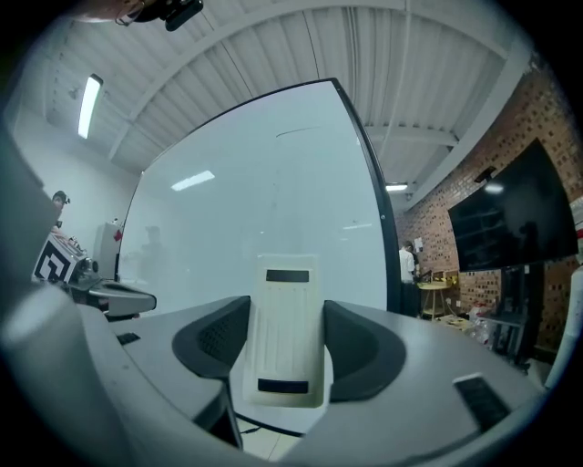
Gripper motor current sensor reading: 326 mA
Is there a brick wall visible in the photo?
Yes, there is.
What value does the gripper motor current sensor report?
326 mA.
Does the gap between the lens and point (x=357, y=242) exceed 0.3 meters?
No
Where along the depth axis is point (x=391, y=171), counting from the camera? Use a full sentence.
In camera coordinates, point (x=391, y=171) has a depth of 1.877 meters.
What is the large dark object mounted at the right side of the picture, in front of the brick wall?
It is a flat-screen television or monitor.
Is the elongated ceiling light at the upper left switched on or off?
Switched on.
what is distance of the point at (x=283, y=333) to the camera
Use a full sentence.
The distance between the lens and the point at (x=283, y=333) is 0.079 meters.
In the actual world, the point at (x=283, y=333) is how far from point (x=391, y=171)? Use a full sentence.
Measured point to point, the point at (x=283, y=333) and point (x=391, y=171) are 2.663 meters apart.
